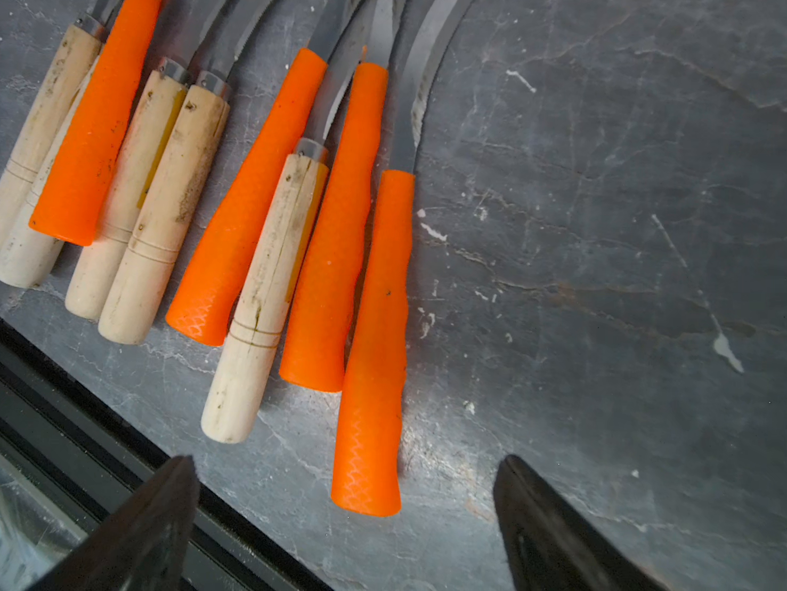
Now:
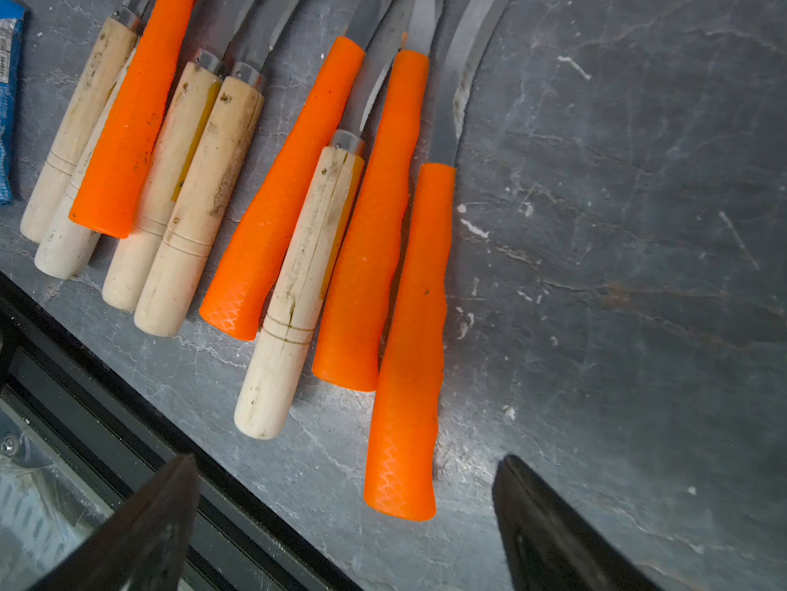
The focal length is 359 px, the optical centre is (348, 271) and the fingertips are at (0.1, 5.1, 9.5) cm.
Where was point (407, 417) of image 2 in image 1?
[373, 415]
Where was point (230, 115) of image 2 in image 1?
[196, 123]
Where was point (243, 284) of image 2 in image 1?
[210, 290]
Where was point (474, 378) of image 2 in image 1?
[436, 375]
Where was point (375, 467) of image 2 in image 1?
[342, 466]
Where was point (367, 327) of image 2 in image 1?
[333, 329]
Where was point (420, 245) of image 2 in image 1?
[382, 249]
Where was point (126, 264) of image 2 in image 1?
[90, 271]
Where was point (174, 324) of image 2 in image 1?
[140, 331]
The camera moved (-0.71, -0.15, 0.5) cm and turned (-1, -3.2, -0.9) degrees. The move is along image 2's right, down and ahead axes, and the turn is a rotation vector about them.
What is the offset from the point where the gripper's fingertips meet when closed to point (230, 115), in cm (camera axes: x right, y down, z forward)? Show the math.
Same point in image 1: (196, 123)
Lens distortion: small, but non-square pixels can throw off triangulation
Depth ≈ 17.5 cm
Right of the camera ≈ -5.7 cm
Down from the camera ≈ -7.1 cm
Offset = (right, down, depth) - fingertips = (-5.7, -7.1, 17.5) - (0.1, 5.1, 9.5) = (-5.8, -12.2, 8.0) cm
Would closing now pinch that exact spot? no
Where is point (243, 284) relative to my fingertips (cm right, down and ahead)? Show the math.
Same point in image 1: (210, 290)
Lens distortion: small
Without the rotation = (210, 290) rotated by (1, 3.2, 0.9) degrees = (232, 281)
Shift in x = 232 - 243 = -11 px
Pixels from centre = 232 - 348 = -116 px
Depth = (focal length * move right - pixels from centre * move ahead) / shift = (359 * (-0.71) - (-116) * 0.5) / (-11) = (-254.89 - (-58)) / (-11) = -196.89 / (-11) = 17.9 cm
Right of the camera = (x - centre x) * depth / focal length = (243 - 348) * 17.9 / 359 = -5.2 cm
Down from the camera = (y - centre y) * depth / focal length = (284 - 271) * 17.9 / 359 = 0.6 cm
Offset = (right, down, depth) - fingertips = (-5.2, 0.6, 17.9) - (0.1, 5.1, 9.5) = (-5.3, -4.5, 8.4) cm
Would closing now pinch that exact spot? no
